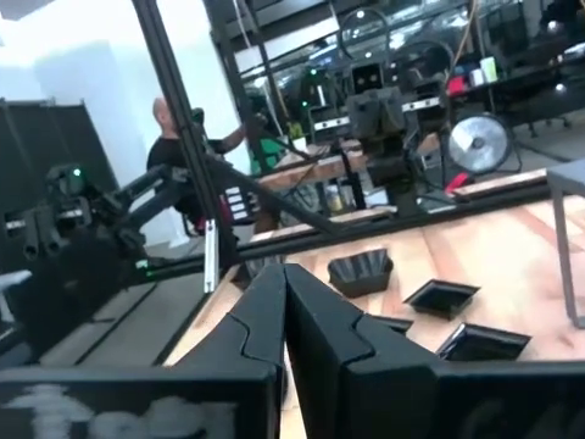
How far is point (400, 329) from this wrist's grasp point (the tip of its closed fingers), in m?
0.360

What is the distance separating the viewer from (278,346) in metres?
0.064

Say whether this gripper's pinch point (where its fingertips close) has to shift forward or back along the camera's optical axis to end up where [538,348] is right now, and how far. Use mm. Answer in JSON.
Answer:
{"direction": "forward", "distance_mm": 268}

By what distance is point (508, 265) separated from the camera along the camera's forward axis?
528 mm

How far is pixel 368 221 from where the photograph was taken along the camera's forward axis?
78.9cm

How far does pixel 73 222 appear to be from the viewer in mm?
718

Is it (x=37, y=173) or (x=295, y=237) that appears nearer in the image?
(x=295, y=237)

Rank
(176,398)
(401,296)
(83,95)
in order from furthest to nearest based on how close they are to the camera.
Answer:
(83,95), (401,296), (176,398)

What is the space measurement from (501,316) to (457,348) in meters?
0.079

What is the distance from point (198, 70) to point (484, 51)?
2.666m

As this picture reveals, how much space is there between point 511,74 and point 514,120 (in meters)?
0.496

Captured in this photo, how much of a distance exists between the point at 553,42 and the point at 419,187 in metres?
4.095

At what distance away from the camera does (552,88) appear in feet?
13.406

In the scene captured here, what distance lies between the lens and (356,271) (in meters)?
0.569

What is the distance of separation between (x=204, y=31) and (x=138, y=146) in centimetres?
128.0

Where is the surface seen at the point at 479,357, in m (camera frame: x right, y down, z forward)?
(0.165, 0.123, 0.370)

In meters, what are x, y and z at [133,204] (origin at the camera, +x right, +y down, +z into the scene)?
(-0.375, -0.036, 0.904)

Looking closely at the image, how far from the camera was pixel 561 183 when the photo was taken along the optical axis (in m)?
0.346

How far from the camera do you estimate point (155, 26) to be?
0.690m

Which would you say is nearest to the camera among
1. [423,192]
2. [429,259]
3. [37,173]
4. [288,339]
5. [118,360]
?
[288,339]

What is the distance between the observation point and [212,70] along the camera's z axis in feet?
12.362

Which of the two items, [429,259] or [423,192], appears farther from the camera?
[423,192]

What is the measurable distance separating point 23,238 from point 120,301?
300.7 centimetres

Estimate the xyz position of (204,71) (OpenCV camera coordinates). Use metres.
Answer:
(-0.854, -1.426, 3.753)

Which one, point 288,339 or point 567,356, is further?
point 567,356

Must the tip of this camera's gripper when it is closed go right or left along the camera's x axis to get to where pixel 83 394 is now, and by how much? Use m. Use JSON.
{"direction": "left", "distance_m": 0.018}

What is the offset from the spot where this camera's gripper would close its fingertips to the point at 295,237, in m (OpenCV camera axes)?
(0.005, 0.017, 0.705)
